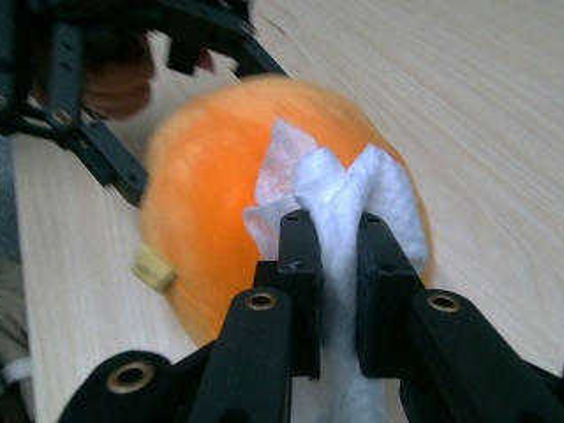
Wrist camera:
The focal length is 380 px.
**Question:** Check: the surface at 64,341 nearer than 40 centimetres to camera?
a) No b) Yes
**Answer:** b

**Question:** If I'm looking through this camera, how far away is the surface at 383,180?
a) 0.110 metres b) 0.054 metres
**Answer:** a

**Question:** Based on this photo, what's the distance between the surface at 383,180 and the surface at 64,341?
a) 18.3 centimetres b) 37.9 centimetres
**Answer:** a

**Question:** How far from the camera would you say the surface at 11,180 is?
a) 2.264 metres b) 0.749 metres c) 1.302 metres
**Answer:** c

